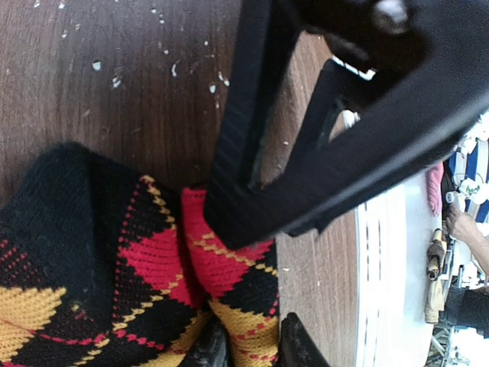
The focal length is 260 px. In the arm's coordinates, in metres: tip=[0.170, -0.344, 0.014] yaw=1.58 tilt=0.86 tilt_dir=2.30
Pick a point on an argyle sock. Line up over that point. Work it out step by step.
Argyle sock: at (240, 280)
Going straight down, the gripper lands at: (234, 315)
Gap right in the picture ≈ -0.017 m (measured in the arm's xy plane; from this camera angle, the point appears right of the landing spot)
Gap up in the picture ≈ 0.024 m
Picture right, in the arm's axes = (cos(yaw), sin(yaw)) = (cos(1.58), sin(1.58)) = (-0.009, 1.000)
Picture up, in the arm's axes = (-sin(yaw), cos(yaw)) = (-1.000, -0.009)
Move = gap right * picture right + gap up * picture up = -0.017 * (-0.009, 1.000) + 0.024 * (-1.000, -0.009) = (-0.024, -0.017) m
Goal = tip + move = (0.170, -0.344) + (-0.024, -0.017) = (0.146, -0.361) m
Distance to move = sqrt((-0.024)^2 + (-0.017)^2) = 0.029 m
Already lined up (within 0.02 m)? 0.029 >= 0.02, so no
